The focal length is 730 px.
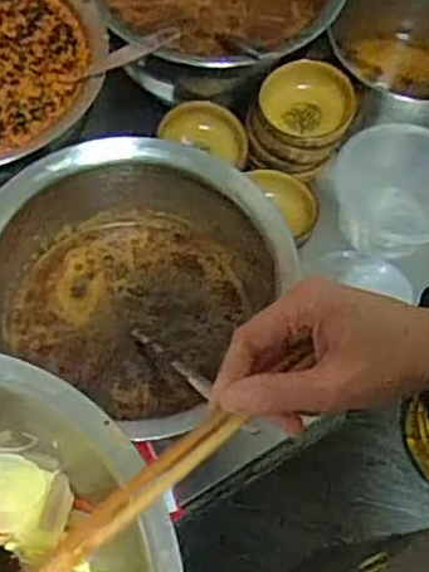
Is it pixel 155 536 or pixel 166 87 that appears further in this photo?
pixel 166 87

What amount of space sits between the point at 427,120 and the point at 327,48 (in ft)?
0.439

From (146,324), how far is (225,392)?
365 mm

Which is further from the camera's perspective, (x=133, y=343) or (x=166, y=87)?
(x=166, y=87)

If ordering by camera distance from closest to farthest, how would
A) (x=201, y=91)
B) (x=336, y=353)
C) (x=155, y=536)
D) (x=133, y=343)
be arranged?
(x=336, y=353)
(x=155, y=536)
(x=133, y=343)
(x=201, y=91)

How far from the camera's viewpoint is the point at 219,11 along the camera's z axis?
893mm

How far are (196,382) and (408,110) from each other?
15.57 inches

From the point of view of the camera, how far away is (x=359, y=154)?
87.8 cm

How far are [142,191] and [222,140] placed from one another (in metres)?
0.168

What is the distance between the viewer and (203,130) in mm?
872

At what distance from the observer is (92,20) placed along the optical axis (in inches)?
31.19

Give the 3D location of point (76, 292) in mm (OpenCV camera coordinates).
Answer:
(-143, 7, 742)

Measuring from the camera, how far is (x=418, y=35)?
0.965m

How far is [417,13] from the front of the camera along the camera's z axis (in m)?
0.939

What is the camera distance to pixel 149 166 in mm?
723

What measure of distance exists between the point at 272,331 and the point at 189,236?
0.418 m

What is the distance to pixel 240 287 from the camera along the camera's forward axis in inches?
29.70

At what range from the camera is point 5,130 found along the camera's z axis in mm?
736

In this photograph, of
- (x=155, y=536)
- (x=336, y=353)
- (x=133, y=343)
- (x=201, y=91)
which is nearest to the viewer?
(x=336, y=353)

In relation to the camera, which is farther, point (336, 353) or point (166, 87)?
point (166, 87)

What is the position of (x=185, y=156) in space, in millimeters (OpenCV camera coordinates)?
(-30, -122, 718)

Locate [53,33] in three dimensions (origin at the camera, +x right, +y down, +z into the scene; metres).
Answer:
(-0.174, -0.267, 0.800)

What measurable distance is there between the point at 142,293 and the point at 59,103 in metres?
0.211
